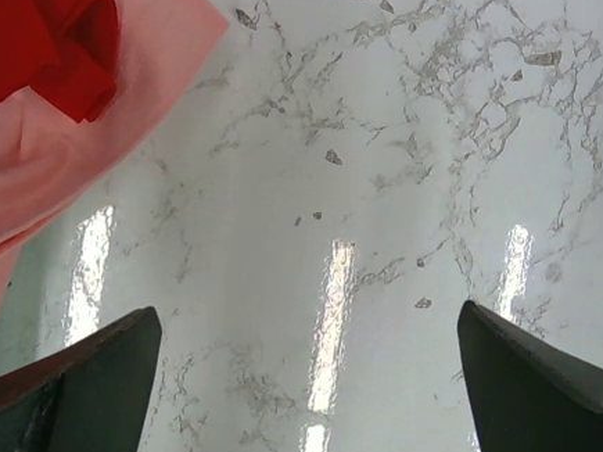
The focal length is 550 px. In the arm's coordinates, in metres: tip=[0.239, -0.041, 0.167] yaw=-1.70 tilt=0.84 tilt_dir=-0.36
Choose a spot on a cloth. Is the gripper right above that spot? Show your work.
Cloth: at (17, 18)
Where the gripper would land: (241, 267)
Gap right in the image ≈ -0.078 m
Gap up in the image ≈ 0.087 m
Image right, in the arm's axes = (cos(yaw), sin(yaw)) = (cos(-1.70), sin(-1.70)) = (-0.129, -0.992)
Image up, in the arm's axes = (-sin(yaw), cos(yaw)) = (0.992, -0.129)
Move = gap right × image right + gap up × image up = -0.078 × (-0.129, -0.992) + 0.087 × (0.992, -0.129) = (0.096, 0.066) m
Target = tip + move = (0.239, -0.041) + (0.096, 0.066) = (0.335, 0.025) m
Distance to move = √(0.096² + 0.066²) = 0.116 m
Lined up (within 0.02 m)? 0.116 ≥ 0.02, so no
